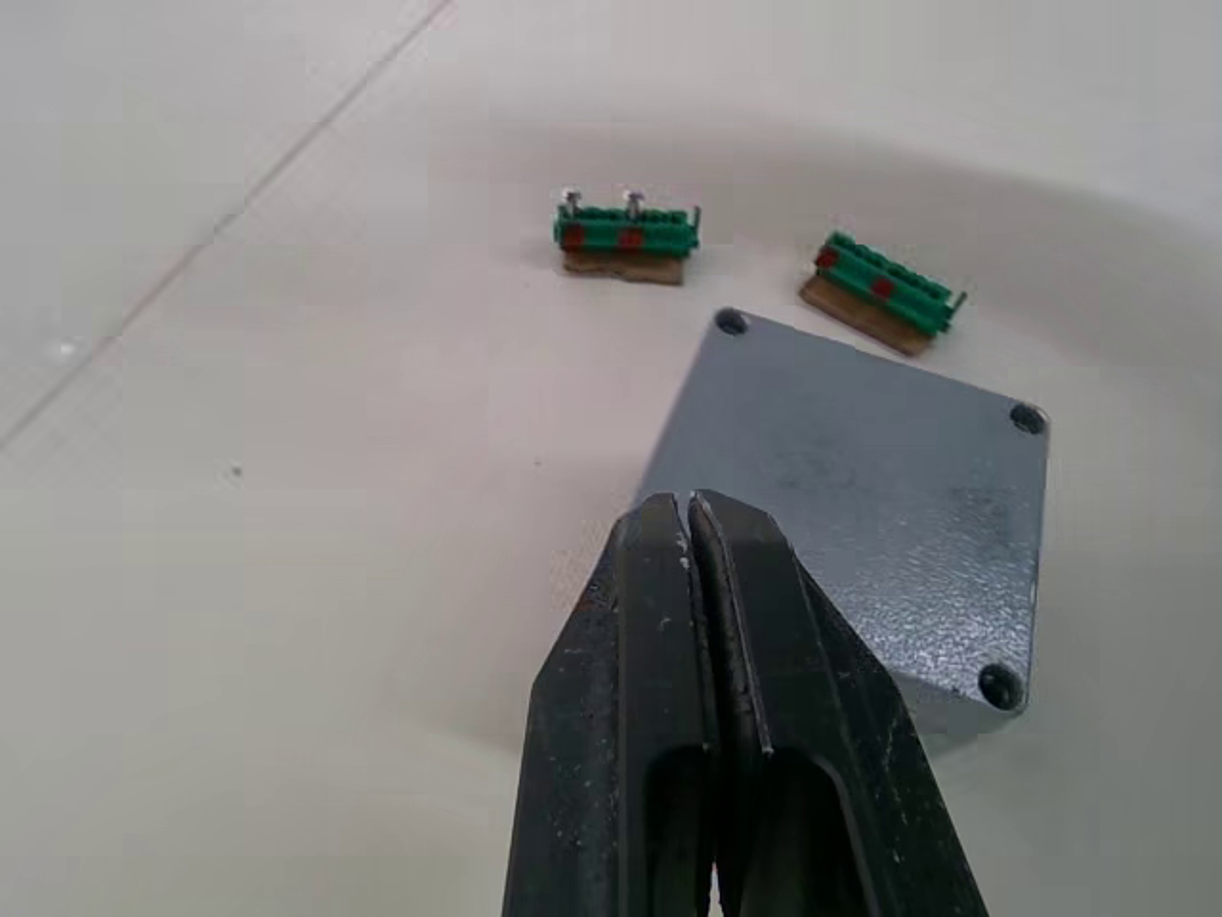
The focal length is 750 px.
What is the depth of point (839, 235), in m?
0.234
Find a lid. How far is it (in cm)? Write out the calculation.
Pixel: (860, 478)
Edge pixels: (648, 468), (1035, 594)
Apparent span = √((1035 - 648)² + (594 - 468)²) = 407 px
Actual span ≈ 7.3 cm
Depth = focal length · actual span / apparent span = 750 · 7.3 / 407 = 13.5 cm
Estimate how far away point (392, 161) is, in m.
0.266
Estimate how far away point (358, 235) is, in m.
0.244
